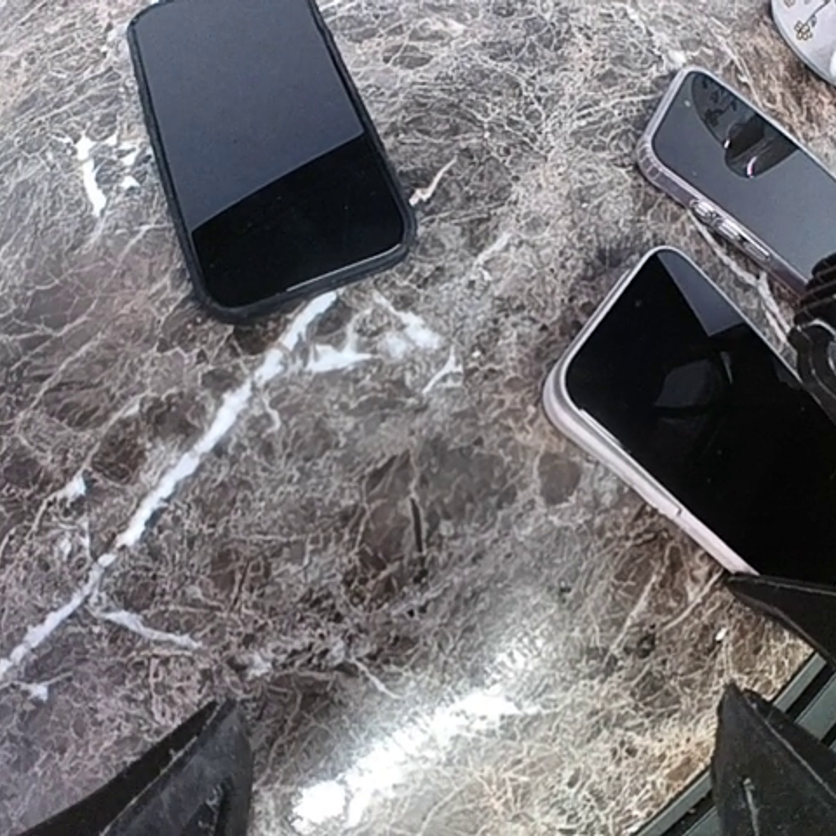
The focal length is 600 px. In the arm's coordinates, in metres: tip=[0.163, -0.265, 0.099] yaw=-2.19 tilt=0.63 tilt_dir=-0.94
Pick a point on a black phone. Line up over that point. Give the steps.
Black phone: pixel (718, 155)
Spot straight below the gripper: (417, 642)
Offset right in the picture ≈ 0.123 m
Offset up in the picture ≈ 0.184 m
Picture right, in the arm's axes = (cos(yaw), sin(yaw)) = (cos(-2.19), sin(-2.19)) = (-0.580, -0.814)
Picture up, in the arm's axes = (-sin(yaw), cos(yaw)) = (0.814, -0.580)
Move = offset right * picture right + offset up * picture up = 0.123 * (-0.580, -0.814) + 0.184 * (0.814, -0.580) = (0.078, -0.207) m
Goal = tip + move = (0.163, -0.265) + (0.078, -0.207) = (0.241, -0.472) m
Distance to move = sqrt(0.078^2 + (-0.207)^2) = 0.221 m
Lined up before the move (within 0.02 m)? 0.221 >= 0.02, so no
